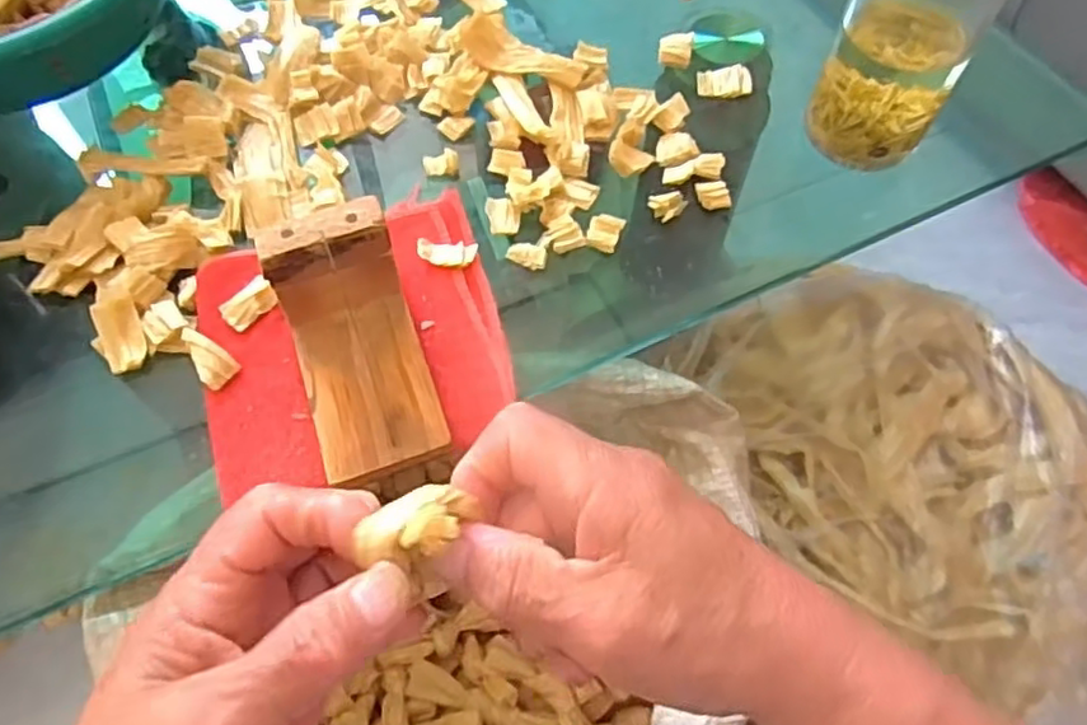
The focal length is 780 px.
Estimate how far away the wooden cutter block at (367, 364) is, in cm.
37.1
